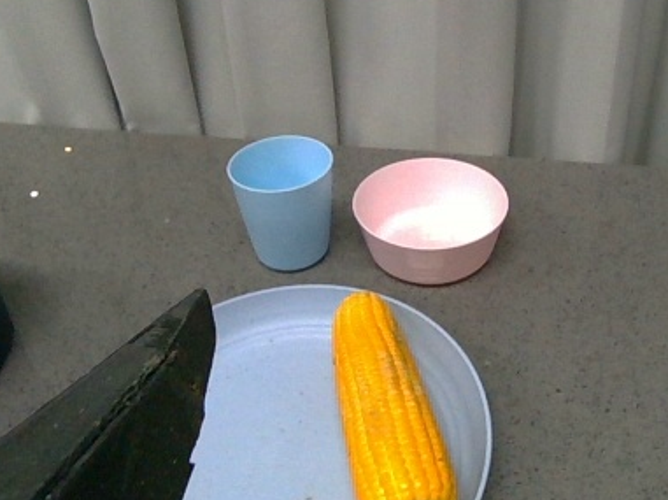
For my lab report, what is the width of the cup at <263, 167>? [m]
0.066 m
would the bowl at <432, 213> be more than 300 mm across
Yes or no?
no
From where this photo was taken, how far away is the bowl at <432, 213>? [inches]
23.2 in
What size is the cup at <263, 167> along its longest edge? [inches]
4.1 in
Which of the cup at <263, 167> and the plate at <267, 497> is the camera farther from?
the cup
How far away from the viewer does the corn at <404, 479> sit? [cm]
33.3 cm
